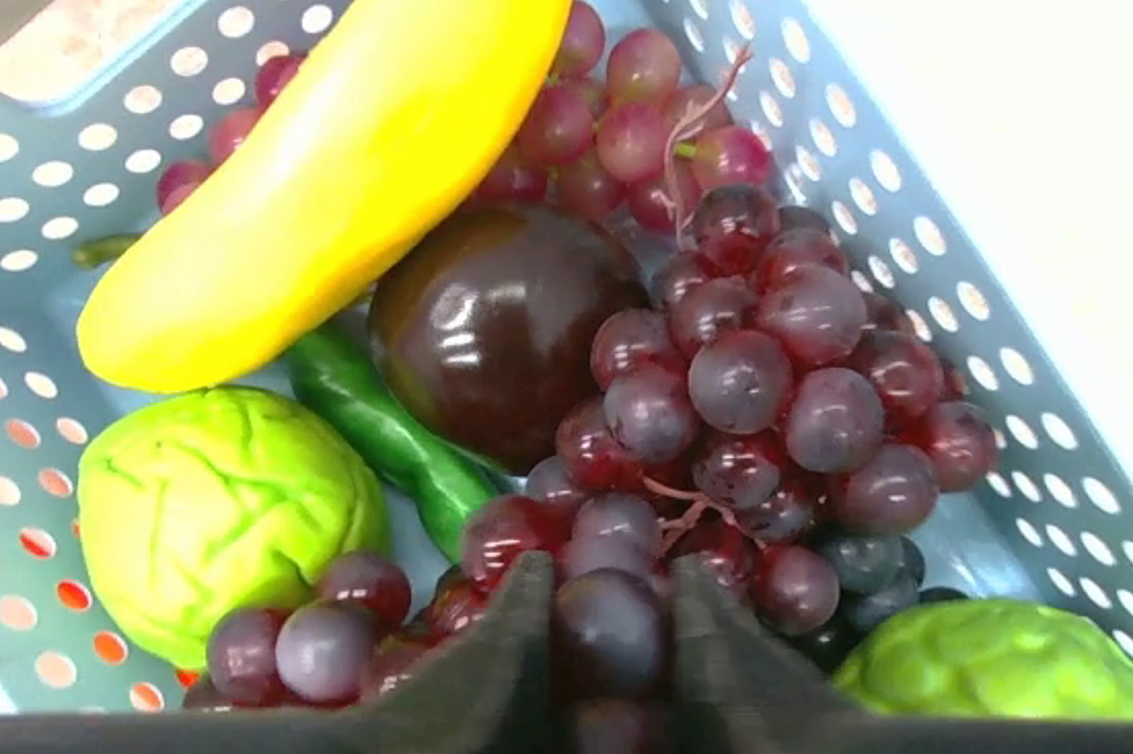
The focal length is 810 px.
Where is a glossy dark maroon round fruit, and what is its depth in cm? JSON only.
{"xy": [498, 323], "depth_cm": 16.5}
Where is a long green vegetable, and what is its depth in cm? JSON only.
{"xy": [385, 426], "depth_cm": 21.0}
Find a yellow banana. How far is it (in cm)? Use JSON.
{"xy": [344, 169], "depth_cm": 15.3}
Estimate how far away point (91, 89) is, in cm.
18.2
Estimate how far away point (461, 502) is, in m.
0.209
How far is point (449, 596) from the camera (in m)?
0.159
